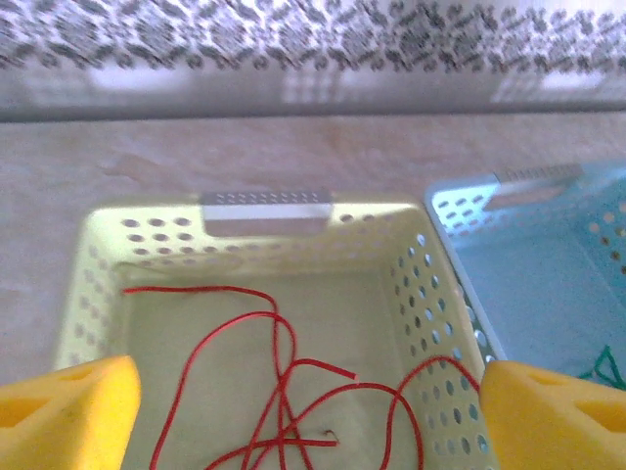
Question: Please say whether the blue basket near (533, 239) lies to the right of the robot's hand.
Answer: yep

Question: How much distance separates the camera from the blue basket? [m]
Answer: 0.346 meters

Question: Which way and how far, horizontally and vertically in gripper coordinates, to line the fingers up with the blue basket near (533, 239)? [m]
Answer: 0.203 meters to the right and 0.081 meters down

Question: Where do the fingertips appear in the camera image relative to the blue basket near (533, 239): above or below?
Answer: below

